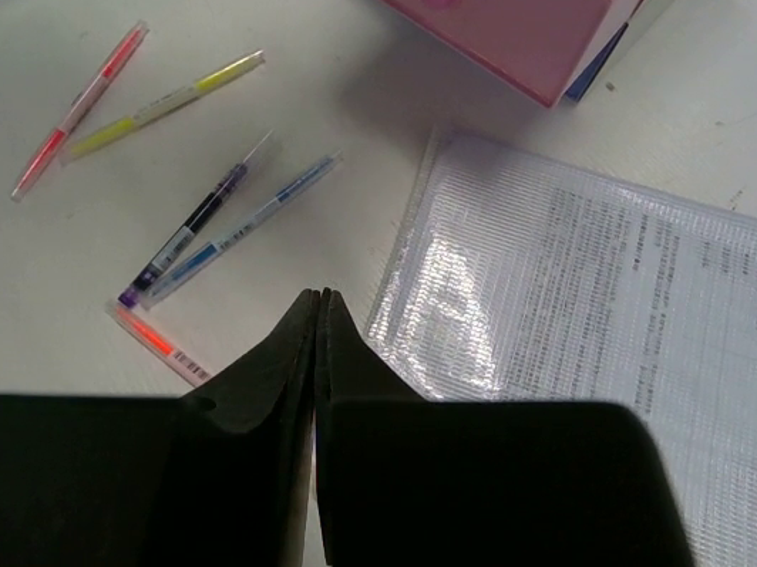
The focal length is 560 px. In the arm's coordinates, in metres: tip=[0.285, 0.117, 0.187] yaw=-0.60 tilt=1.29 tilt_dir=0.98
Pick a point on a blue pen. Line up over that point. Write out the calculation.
Blue pen: pixel (184, 270)
Where the gripper would land: (334, 393)
Gap right in the image: about -0.092 m
Gap up in the image: about 0.070 m
Image right, in the arm's axes = (cos(yaw), sin(yaw)) = (cos(-0.60), sin(-0.60)) = (0.825, -0.565)
Image up, in the arm's axes = (-sin(yaw), cos(yaw)) = (0.565, 0.825)
Move = gap right * image right + gap up * image up = -0.092 * (0.825, -0.565) + 0.070 * (0.565, 0.825) = (-0.036, 0.110) m
New position = tip + move = (0.285, 0.117) + (-0.036, 0.110) = (0.249, 0.227) m
Distance to move = sqrt((-0.036)^2 + 0.110^2) = 0.116 m
Lined up already (within 0.02 m)? 0.116 >= 0.02, so no
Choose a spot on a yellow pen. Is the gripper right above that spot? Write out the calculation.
Yellow pen: pixel (232, 71)
Where the gripper would land: (334, 393)
Gap right in the image: about -0.075 m
Gap up in the image: about 0.216 m
Image right, in the arm's axes = (cos(yaw), sin(yaw)) = (cos(-0.60), sin(-0.60)) = (0.825, -0.565)
Image up, in the arm's axes = (-sin(yaw), cos(yaw)) = (0.565, 0.825)
Move = gap right * image right + gap up * image up = -0.075 * (0.825, -0.565) + 0.216 * (0.565, 0.825) = (0.060, 0.221) m
New position = tip + move = (0.285, 0.117) + (0.060, 0.221) = (0.345, 0.338) m
Distance to move = sqrt(0.060^2 + 0.221^2) = 0.229 m
Lined up (within 0.02 m)? 0.229 >= 0.02, so no
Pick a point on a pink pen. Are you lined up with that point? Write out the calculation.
Pink pen: pixel (114, 63)
Where the gripper would land: (334, 393)
Gap right in the image: about -0.159 m
Gap up in the image: about 0.221 m
Image right, in the arm's axes = (cos(yaw), sin(yaw)) = (cos(-0.60), sin(-0.60)) = (0.825, -0.565)
Image up, in the arm's axes = (-sin(yaw), cos(yaw)) = (0.565, 0.825)
Move = gap right * image right + gap up * image up = -0.159 * (0.825, -0.565) + 0.221 * (0.565, 0.825) = (-0.006, 0.272) m
New position = tip + move = (0.285, 0.117) + (-0.006, 0.272) = (0.279, 0.389) m
Distance to move = sqrt((-0.006)^2 + 0.272^2) = 0.272 m
Lined up (within 0.02 m)? 0.272 >= 0.02, so no
